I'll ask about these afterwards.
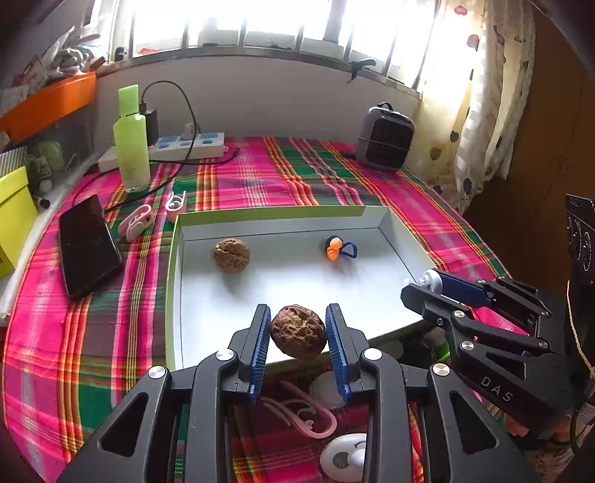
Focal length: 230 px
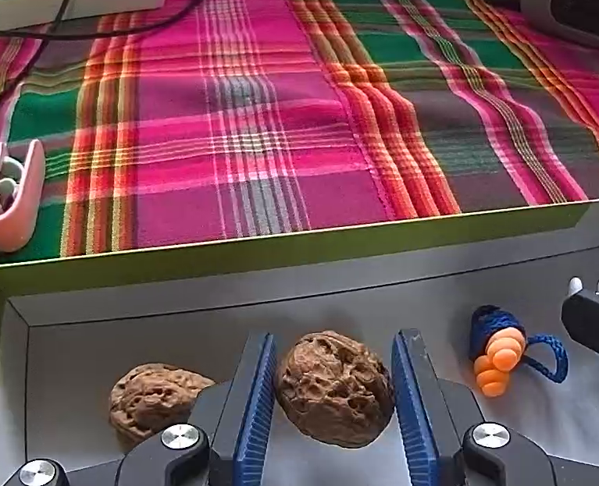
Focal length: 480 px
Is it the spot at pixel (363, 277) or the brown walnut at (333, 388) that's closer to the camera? The brown walnut at (333, 388), I think.
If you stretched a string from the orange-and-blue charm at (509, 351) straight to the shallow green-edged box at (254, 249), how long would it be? Close to 8.1cm.
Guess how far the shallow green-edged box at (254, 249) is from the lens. Roughly 13.5cm from the viewpoint.
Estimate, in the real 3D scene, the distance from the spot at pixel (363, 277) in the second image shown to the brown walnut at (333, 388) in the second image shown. Estimated: 6.0cm.
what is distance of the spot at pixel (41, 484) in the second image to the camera The depth is 6.6cm.
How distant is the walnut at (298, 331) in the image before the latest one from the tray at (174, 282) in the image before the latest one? That's roughly 11.0cm.
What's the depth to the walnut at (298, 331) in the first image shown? Around 10.1cm.
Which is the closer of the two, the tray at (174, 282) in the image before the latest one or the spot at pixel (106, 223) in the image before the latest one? That would be the tray at (174, 282) in the image before the latest one.
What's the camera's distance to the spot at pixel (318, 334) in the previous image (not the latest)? Estimated at 10.4cm.
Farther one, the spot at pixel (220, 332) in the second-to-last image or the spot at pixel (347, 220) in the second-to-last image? The spot at pixel (347, 220) in the second-to-last image, it's more distant.
